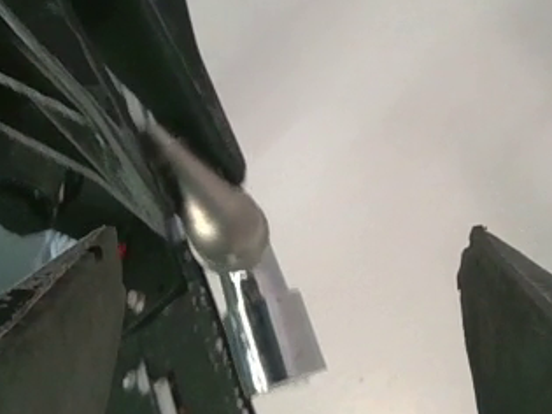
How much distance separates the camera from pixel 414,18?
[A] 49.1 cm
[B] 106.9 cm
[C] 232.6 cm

A

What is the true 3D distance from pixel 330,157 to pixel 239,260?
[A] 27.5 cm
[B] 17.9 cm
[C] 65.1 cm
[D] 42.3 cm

A

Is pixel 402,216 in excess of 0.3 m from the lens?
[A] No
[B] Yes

B

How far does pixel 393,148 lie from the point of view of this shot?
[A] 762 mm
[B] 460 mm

B

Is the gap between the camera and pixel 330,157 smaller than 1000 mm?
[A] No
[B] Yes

B

